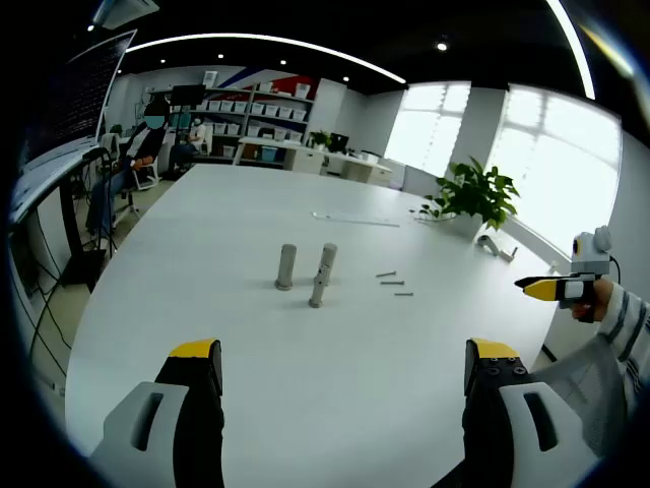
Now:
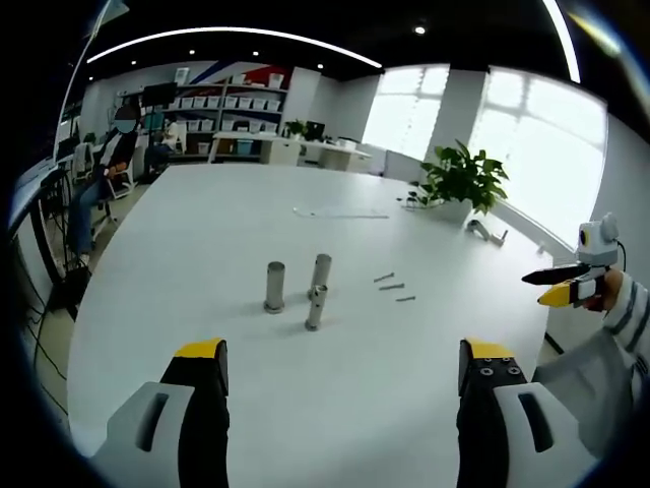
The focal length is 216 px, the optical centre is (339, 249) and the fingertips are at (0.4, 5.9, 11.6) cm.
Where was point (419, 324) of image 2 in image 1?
[415, 317]
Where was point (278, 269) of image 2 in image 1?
[290, 252]
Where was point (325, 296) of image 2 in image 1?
[328, 275]
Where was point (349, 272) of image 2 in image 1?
[356, 270]
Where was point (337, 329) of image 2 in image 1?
[337, 310]
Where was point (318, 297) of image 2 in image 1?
[321, 274]
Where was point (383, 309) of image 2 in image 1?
[383, 302]
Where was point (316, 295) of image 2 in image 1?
[319, 273]
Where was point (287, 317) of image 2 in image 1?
[294, 294]
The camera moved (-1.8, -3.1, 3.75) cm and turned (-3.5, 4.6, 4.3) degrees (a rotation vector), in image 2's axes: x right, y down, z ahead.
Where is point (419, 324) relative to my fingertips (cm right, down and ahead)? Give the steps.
In image 1: (415, 317)
Lens distortion: too large to triangulate
Depth ~ 28.8 cm
Right of the camera ~ 11.8 cm
Down from the camera ~ 11.1 cm
Offset = (right, down, depth) - fingertips = (11.8, 11.1, 28.8) - (0.4, 5.9, 11.6) = (11.4, 5.2, 17.2) cm
Is that point where the fingertips would close? no
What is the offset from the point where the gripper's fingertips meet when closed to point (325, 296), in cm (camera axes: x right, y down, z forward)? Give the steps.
In image 1: (328, 275)
Lens distortion: small
Without the rotation = (328, 275) rotated by (3.5, -4.6, -4.3) degrees = (312, 263)
Shift in y = 263 - 296 = -33 px
Pixels from centre = 263 - 249 = 14 px
Depth = (focal length * move down - pixels from centre * move ahead) / shift = (216 * (-3.1) - 14 * 3.75) / (-33) = (-669.6 - 52.5) / (-33) = -722.1 / (-33) = 21.9 cm
Right of the camera ~ -1.5 cm
Down from the camera ~ 4.9 cm
Offset = (right, down, depth) - fingertips = (-1.5, 4.9, 21.9) - (0.4, 5.9, 11.6) = (-1.9, -1.0, 10.3) cm
Is that point where the fingertips would close? no
